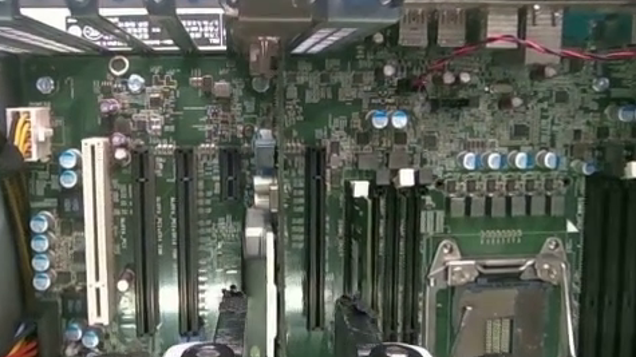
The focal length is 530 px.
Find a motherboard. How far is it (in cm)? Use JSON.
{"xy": [434, 167], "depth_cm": 26.0}
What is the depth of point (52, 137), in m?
0.25
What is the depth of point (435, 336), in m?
0.27
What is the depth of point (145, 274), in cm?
25.2
